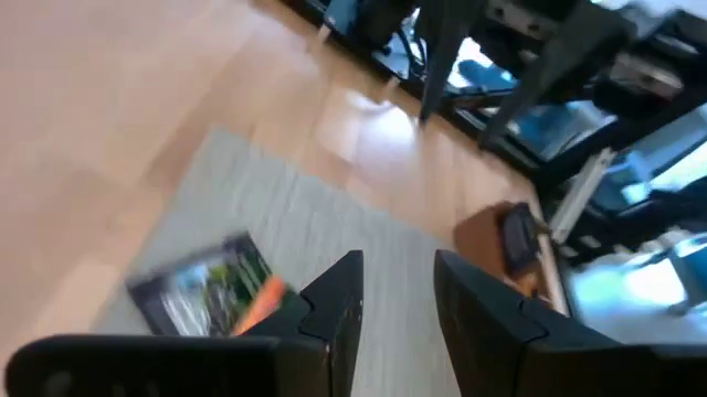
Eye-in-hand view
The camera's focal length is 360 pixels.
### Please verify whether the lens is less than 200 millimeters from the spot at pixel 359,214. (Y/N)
N.

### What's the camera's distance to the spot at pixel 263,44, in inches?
About 14.1 inches.

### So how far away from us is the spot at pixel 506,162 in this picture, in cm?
Somewhere near 56.7 centimeters.

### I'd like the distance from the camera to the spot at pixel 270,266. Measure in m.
Around 0.242 meters.

